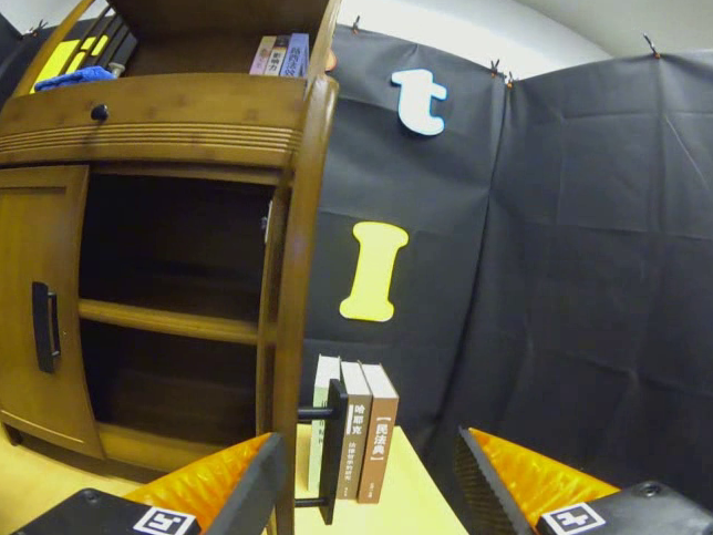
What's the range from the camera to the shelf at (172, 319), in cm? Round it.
The camera is 42 centimeters from the shelf at (172, 319).
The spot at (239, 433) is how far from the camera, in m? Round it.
Roughly 0.60 meters from the viewpoint.
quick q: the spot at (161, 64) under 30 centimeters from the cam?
No.
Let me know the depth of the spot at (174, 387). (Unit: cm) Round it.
74 centimeters from the camera.
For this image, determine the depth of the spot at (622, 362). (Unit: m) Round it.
I'd estimate 0.61 meters.
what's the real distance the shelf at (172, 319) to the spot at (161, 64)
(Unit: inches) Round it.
Somewhere around 30 inches.
